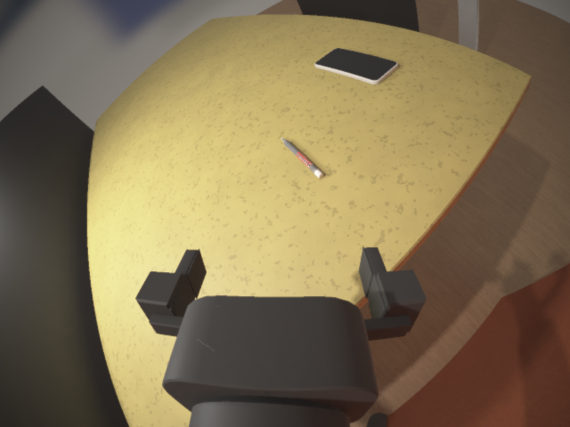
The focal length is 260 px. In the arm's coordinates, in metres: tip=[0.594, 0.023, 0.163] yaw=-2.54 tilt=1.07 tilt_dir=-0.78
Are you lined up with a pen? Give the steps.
Pen: at (303, 158)
Going straight down, the gripper lands at: (331, 296)
Offset right in the image ~ -0.021 m
Offset up in the image ~ 0.169 m
Image right, in the arm's axes = (cos(yaw), sin(yaw)) = (cos(-2.54), sin(-2.54)) = (-0.824, -0.566)
Image up, in the arm's axes = (-sin(yaw), cos(yaw)) = (0.566, -0.824)
Move = offset right * image right + offset up * image up = -0.021 * (-0.824, -0.566) + 0.169 * (0.566, -0.824) = (0.113, -0.127) m
Goal = tip + move = (0.594, 0.023) + (0.113, -0.127) = (0.707, -0.104) m
Length of the move = sqrt(0.113**2 + (-0.127)**2) = 0.170 m
Lined up (within 0.02 m)? 0.170 >= 0.02, so no
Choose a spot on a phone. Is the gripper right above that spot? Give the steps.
Phone: at (357, 65)
Going straight down, the gripper lands at: (331, 296)
Offset right in the image ~ 0.084 m
Offset up in the image ~ 0.352 m
Image right, in the arm's axes = (cos(yaw), sin(yaw)) = (cos(-2.54), sin(-2.54)) = (-0.824, -0.566)
Image up, in the arm's axes = (-sin(yaw), cos(yaw)) = (0.566, -0.824)
Move = offset right * image right + offset up * image up = 0.084 * (-0.824, -0.566) + 0.352 * (0.566, -0.824) = (0.130, -0.338) m
Goal = tip + move = (0.594, 0.023) + (0.130, -0.338) = (0.724, -0.315) m
Length of the move = sqrt(0.130**2 + (-0.338)**2) = 0.362 m
Lined up (within 0.02 m)? 0.362 >= 0.02, so no
